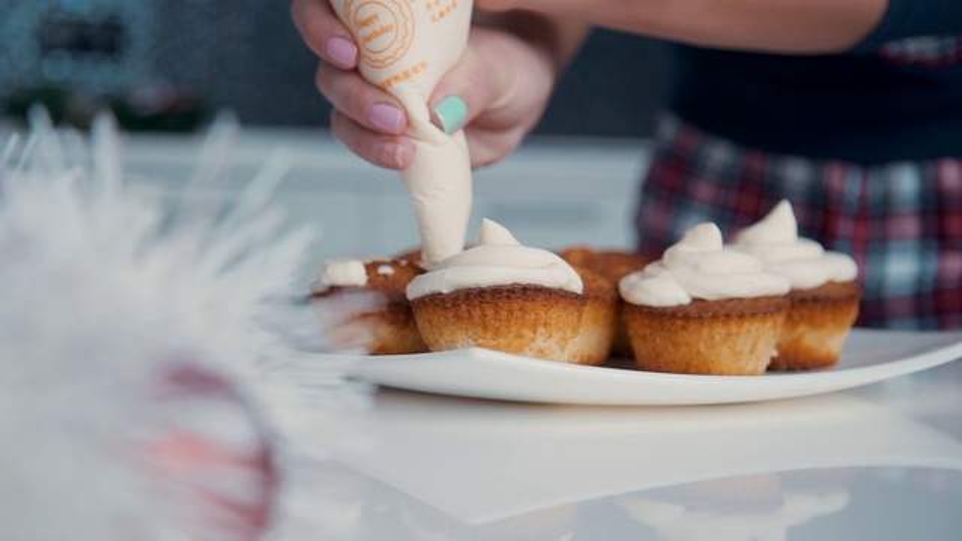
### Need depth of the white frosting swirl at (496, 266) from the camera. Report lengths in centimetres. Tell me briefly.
Looks like 70.7 cm.

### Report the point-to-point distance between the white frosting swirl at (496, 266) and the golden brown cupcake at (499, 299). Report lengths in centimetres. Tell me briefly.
Roughly 1.4 cm.

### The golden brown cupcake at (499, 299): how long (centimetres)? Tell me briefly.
I'd say 6.6 cm.

